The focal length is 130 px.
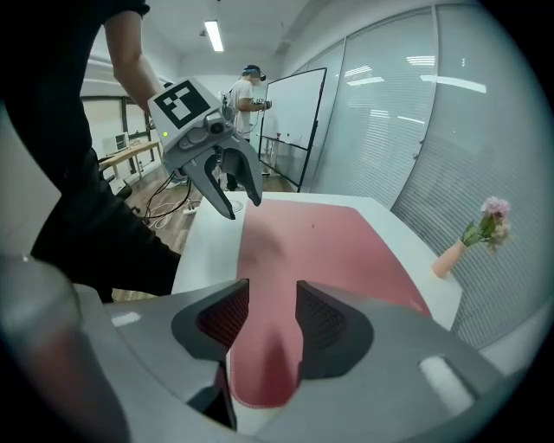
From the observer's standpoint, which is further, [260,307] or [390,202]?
[390,202]

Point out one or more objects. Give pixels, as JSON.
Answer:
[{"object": "person", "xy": [249, 96]}]

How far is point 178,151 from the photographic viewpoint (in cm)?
14.0

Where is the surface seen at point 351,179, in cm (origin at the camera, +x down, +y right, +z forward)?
(-36.9, 73.8, 112.8)

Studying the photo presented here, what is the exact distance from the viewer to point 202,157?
159mm

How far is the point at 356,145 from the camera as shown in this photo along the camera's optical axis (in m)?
1.02

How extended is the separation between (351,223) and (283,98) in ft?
6.49

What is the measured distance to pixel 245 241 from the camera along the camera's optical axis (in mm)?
280

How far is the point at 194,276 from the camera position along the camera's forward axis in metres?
0.20

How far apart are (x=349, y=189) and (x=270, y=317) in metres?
1.31

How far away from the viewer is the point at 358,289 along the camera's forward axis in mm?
211

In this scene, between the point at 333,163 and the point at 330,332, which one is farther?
the point at 333,163

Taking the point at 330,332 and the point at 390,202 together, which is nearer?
the point at 330,332

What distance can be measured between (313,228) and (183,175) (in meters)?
0.31

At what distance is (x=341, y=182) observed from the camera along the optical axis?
1270 mm

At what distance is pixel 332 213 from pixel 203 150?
408mm

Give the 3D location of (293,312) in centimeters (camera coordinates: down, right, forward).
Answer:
(14.7, 2.7, 17.4)

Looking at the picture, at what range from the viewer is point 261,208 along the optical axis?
394mm
